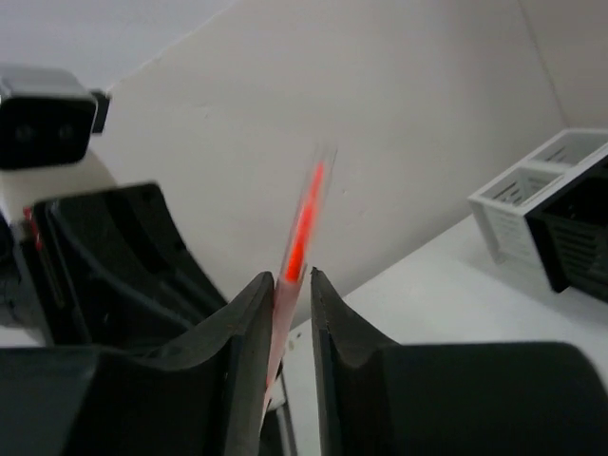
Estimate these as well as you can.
measured depth of point (161, 181) ... 0.677m
sensor-to-point (22, 404) distance ... 0.030m
measured depth of point (147, 15) ... 0.612m
point (231, 36) z-depth ... 0.630m
distance from camera to point (562, 249) ... 0.434m
